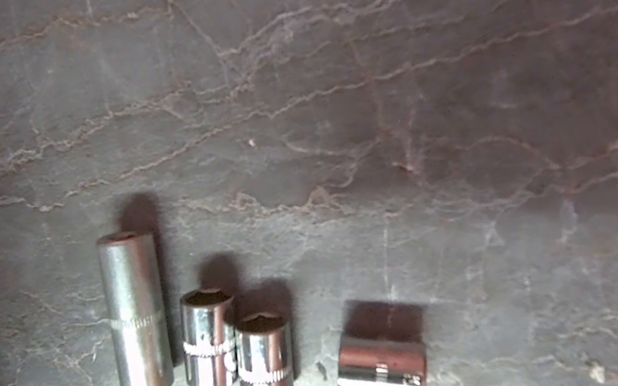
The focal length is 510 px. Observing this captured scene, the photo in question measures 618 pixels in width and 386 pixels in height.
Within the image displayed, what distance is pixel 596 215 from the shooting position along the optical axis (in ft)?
0.475

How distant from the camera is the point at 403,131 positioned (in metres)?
0.148

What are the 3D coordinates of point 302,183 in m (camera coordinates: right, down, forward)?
(-0.002, -0.002, 0.154)

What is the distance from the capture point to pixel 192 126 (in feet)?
0.510

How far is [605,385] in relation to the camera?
151mm

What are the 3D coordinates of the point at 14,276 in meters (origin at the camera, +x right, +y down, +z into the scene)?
(-0.101, 0.027, 0.170)

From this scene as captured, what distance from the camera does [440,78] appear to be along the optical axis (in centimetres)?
14.5

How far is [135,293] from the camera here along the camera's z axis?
14.9 centimetres

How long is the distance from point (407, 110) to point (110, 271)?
97 millimetres

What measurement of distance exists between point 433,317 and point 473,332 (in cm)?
1.3

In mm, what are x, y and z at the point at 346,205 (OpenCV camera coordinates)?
(11, 4, 153)

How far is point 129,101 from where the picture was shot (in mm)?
157

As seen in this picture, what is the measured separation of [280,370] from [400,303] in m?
0.041

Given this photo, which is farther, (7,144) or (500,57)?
(7,144)

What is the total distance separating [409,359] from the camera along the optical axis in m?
0.143

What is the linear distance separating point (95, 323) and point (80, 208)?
3.7cm

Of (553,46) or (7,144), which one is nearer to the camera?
(553,46)

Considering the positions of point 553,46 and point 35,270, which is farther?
point 35,270

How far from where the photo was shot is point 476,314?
0.502 ft

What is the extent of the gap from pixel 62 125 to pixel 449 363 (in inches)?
5.49

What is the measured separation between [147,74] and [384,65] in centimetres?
7.0
